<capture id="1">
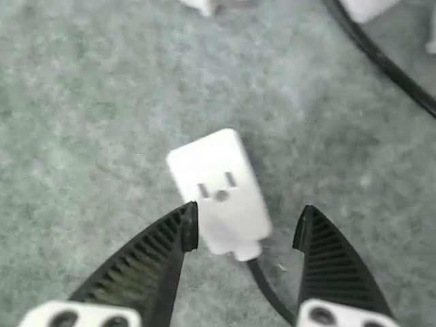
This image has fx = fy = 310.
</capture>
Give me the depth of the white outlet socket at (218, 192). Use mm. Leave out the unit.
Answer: 133
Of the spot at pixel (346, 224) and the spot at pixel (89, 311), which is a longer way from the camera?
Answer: spot at pixel (346, 224)
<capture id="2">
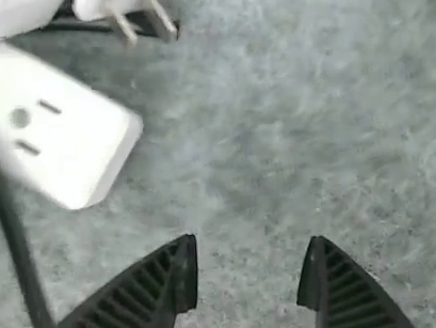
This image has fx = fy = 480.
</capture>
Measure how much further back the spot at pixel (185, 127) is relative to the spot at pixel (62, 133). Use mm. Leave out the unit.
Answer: 27
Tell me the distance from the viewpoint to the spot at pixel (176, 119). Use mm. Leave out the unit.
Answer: 149
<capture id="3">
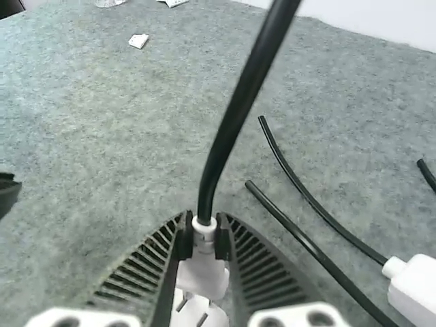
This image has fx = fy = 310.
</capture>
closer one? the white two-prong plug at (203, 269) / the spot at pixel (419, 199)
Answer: white two-prong plug at (203, 269)
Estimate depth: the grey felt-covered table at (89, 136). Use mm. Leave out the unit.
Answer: 259
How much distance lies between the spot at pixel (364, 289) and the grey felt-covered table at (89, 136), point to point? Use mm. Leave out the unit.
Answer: 229
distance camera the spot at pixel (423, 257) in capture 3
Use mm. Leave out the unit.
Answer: 158
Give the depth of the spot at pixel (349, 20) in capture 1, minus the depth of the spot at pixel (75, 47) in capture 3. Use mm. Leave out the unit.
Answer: -226
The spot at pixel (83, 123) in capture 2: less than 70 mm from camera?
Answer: No.
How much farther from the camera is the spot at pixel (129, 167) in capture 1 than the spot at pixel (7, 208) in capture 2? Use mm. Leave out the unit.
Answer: 21
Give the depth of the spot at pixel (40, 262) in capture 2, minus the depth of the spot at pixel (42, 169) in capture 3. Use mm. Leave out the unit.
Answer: -86
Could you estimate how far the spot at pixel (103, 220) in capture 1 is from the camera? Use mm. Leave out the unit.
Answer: 151
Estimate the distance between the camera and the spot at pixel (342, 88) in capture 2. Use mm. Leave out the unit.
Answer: 148
